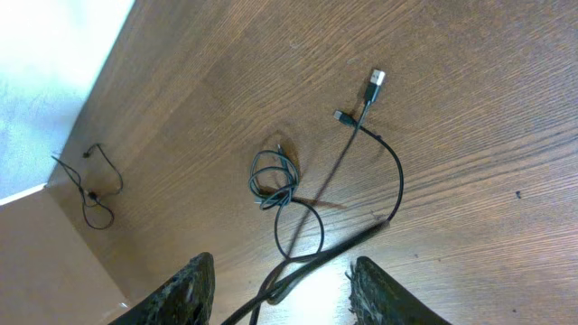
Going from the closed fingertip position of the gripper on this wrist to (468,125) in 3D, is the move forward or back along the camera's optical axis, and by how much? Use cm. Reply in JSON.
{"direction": "forward", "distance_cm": 17.3}

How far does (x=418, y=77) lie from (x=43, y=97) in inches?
22.83

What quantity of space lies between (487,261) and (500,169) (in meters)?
0.105

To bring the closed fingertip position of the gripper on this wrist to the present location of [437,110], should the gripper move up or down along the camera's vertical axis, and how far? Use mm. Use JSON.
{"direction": "up", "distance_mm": 83}

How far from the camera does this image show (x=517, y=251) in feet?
0.938

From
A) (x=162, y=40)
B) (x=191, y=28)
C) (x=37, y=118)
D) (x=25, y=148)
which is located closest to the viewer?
(x=191, y=28)

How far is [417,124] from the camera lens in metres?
0.289

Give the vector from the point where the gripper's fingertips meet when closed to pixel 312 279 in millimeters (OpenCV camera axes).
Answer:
(41, 144, 351)

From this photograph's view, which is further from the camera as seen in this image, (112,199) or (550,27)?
(112,199)

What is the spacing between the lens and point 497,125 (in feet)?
0.841

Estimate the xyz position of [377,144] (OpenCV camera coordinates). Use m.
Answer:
(0.098, -0.018, 0.317)

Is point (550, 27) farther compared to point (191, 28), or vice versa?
point (191, 28)

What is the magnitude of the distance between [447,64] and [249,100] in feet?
0.740

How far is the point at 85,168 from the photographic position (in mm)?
694

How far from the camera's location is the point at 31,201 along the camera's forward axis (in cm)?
83.6

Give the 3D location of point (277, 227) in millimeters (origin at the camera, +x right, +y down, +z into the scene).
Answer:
(-13, 98, 441)

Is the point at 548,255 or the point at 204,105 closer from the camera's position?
the point at 548,255

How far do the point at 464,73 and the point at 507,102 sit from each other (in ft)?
0.138

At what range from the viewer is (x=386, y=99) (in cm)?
29.5

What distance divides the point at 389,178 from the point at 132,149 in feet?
1.559

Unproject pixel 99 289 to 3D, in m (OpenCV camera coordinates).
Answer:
(-0.551, 0.377, 0.857)

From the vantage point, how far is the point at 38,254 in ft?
2.624

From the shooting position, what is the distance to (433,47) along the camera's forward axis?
258 millimetres

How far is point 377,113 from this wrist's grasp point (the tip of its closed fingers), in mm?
245

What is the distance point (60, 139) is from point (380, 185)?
2.335ft

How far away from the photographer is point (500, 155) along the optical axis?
0.263 m

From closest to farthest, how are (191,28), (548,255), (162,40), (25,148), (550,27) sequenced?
(550,27) → (548,255) → (191,28) → (162,40) → (25,148)
